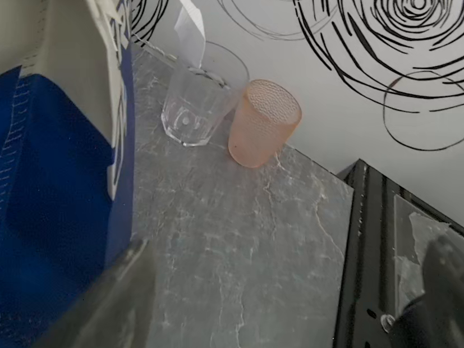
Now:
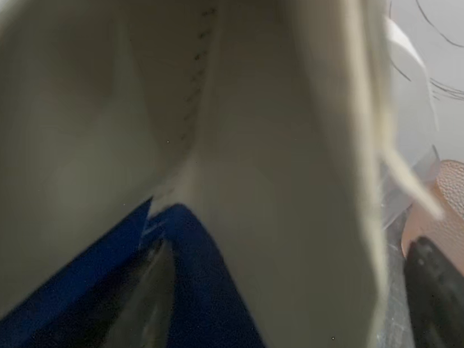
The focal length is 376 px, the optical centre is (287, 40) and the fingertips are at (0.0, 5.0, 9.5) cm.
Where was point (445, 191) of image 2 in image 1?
[252, 99]
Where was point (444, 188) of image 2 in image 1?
[251, 97]
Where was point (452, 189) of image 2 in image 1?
[257, 97]
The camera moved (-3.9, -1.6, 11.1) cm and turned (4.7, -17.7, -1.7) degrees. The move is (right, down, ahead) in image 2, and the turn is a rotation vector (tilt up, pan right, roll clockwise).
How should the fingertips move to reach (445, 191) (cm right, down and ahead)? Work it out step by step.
In image 1: (252, 99)
Lens distortion: small
With the camera's turn undone = (252, 99) rotated by (-4.7, 17.7, 1.7) degrees = (368, 133)
Disparity in x = 368 - 445 = -77 px
Pixels from centre = 368 - 287 = 81 px
Depth = (focal length · move right - pixels from centre · move ahead) / disparity = (376 · (-3.9) - 81 · 11.1) / (-77) = (-1466.4 - 899.1) / (-77) = -2365.5 / (-77) = 30.7 cm
Right of the camera ≈ 13.0 cm
Down from the camera ≈ 11.6 cm
Offset = (right, down, depth) - fingertips = (13.0, 11.6, 30.7) - (0.0, 5.0, 9.5) = (13.0, 6.6, 21.2) cm
Between the fingers? no
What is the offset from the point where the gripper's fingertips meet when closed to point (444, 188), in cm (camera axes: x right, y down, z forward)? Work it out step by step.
In image 1: (251, 97)
Lens distortion: small
With the camera's turn undone = (251, 97) rotated by (-4.7, 17.7, 1.7) degrees = (367, 131)
Disparity in x = 367 - 444 = -77 px
Pixels from centre = 367 - 287 = 80 px
Depth = (focal length · move right - pixels from centre · move ahead) / disparity = (376 · (-3.9) - 80 · 11.1) / (-77) = (-1466.4 - 888) / (-77) = -2354.4 / (-77) = 30.6 cm
Right of the camera ≈ 12.8 cm
Down from the camera ≈ 11.3 cm
Offset = (right, down, depth) - fingertips = (12.8, 11.3, 30.6) - (0.0, 5.0, 9.5) = (12.8, 6.3, 21.1) cm
Between the fingers? no
